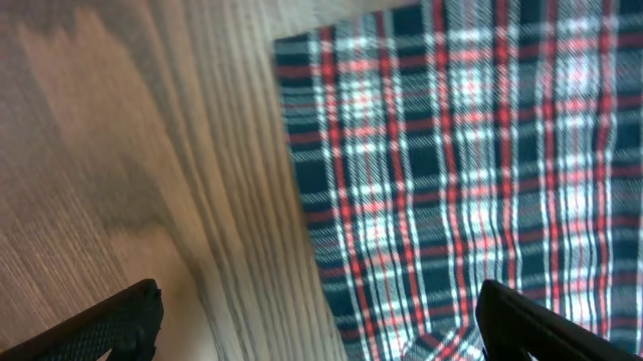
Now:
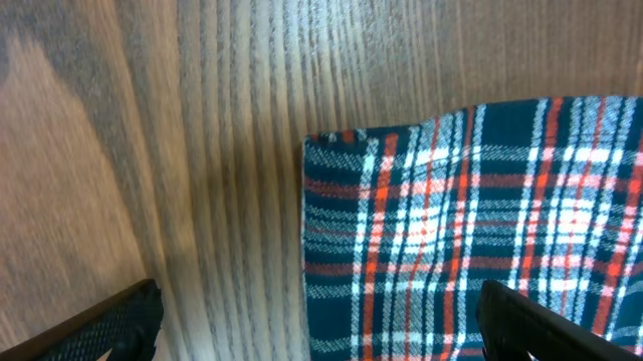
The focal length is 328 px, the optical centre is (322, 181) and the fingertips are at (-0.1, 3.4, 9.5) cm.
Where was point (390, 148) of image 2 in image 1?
[325, 36]
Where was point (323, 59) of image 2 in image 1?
out of view
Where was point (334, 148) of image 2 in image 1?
[290, 41]
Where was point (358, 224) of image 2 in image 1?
[315, 96]
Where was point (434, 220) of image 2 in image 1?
[370, 92]
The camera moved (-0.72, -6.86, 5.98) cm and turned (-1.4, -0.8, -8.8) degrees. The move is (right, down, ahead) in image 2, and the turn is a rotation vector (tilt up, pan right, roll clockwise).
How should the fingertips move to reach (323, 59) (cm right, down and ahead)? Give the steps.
Same point in image 1: out of view, so can't triangulate
Depth ~ 12.3 cm
Right of the camera = (x - centre x) * depth / focal length = (323 - 322) * 12.3 / 328 = 0.0 cm
Down from the camera = (y - centre y) * depth / focal length = (59 - 181) * 12.3 / 328 = -4.6 cm
Offset = (right, down, depth) - fingertips = (0.0, -4.6, 12.3) - (-0.1, 3.4, 9.5) = (0.1, -8.0, 2.8) cm
Would closing now pinch that exact spot? no
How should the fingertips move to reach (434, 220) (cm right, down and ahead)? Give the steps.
Same point in image 1: (370, 92)
Lens distortion: small
Without the rotation = (370, 92) rotated by (1.4, 0.8, 8.8) degrees = (389, 92)
Parallax in y = 92 - 220 = -128 px
Pixels from centre = 92 - 181 = -89 px
Depth = (focal length * move down - pixels from centre * move ahead) / parallax = (328 * (-6.86) - (-89) * 5.98) / (-128) = (-2250.08 - (-532.22)) / (-128) = -1717.86 / (-128) = 13.4 cm
Right of the camera = (x - centre x) * depth / focal length = (434 - 322) * 13.4 / 328 = 4.6 cm
Down from the camera = (y - centre y) * depth / focal length = (220 - 181) * 13.4 / 328 = 1.6 cm
Offset = (right, down, depth) - fingertips = (4.6, 1.6, 13.4) - (-0.1, 3.4, 9.5) = (4.7, -1.8, 3.9) cm
Would closing now pinch that exact spot? no
